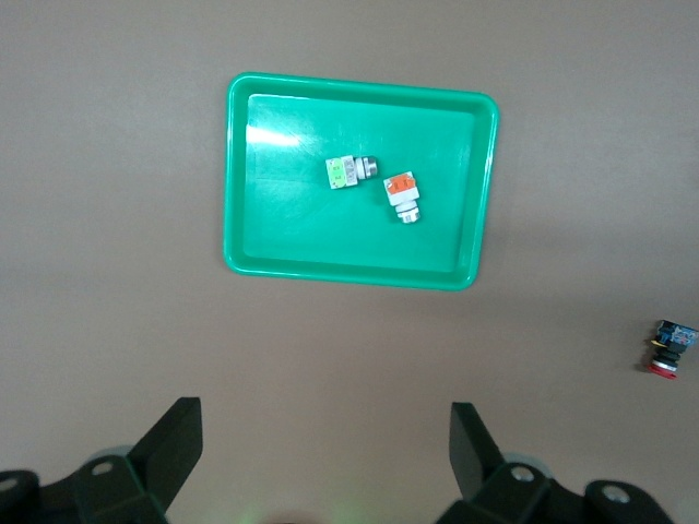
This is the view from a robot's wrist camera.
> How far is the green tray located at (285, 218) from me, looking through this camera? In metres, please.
Looks like 0.569 metres.
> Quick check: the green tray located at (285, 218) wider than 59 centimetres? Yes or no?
no
